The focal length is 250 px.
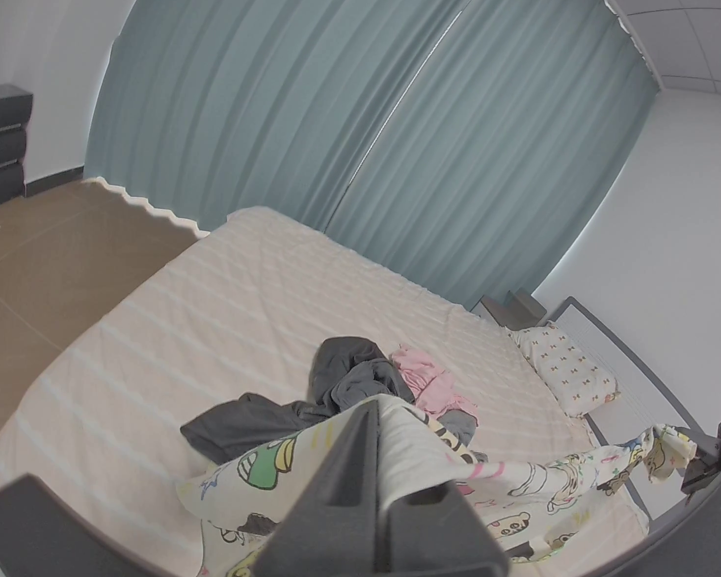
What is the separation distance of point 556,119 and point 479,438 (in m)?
1.783

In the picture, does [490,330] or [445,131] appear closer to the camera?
[445,131]

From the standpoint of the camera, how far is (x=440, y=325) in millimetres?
1078

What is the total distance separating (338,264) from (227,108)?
103.3 centimetres

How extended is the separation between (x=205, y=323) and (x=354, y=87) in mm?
1233

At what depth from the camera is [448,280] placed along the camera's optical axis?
1695mm

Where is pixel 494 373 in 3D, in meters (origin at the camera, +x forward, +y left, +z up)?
(0.952, -0.550, -0.361)

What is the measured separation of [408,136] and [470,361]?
3.745 feet

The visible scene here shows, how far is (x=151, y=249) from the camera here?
1.106 meters

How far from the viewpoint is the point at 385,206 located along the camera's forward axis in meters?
1.399

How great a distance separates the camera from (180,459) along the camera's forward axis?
0.277m

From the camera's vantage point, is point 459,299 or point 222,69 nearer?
point 222,69

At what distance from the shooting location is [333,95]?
3.482 ft

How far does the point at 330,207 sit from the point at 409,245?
53.3 cm

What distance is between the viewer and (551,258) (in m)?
1.649

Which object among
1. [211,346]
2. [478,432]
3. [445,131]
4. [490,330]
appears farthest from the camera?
[490,330]

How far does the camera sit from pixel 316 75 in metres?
1.007

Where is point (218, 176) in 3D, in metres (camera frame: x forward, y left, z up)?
(1.259, 0.810, 0.617)

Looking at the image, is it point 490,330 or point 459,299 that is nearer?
point 490,330

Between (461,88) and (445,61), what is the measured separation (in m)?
0.170

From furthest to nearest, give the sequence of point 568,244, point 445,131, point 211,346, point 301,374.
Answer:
point 568,244, point 445,131, point 301,374, point 211,346

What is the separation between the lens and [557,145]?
3.925ft

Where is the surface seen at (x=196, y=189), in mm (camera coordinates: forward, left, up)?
(1293, 974, 564)
